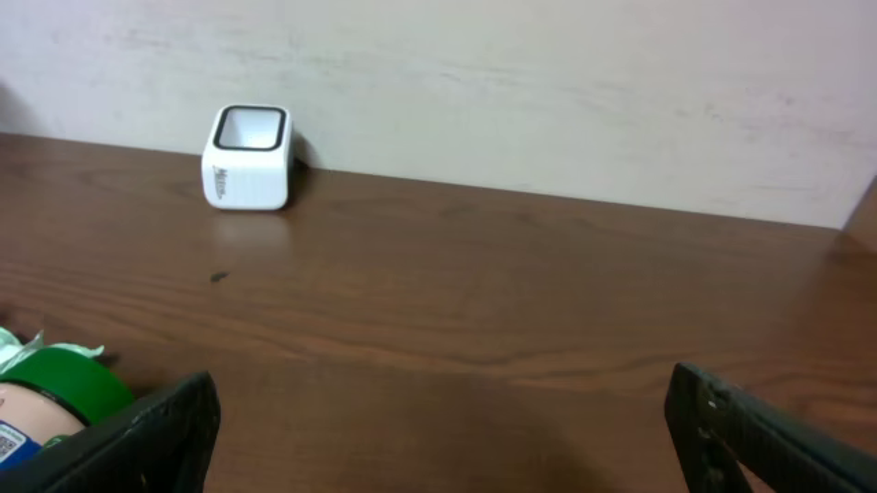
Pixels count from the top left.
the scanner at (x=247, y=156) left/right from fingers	left: 8 inches
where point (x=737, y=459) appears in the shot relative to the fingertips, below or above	below
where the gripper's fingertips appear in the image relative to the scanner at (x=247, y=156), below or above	below
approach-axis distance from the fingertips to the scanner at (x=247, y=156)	15 inches
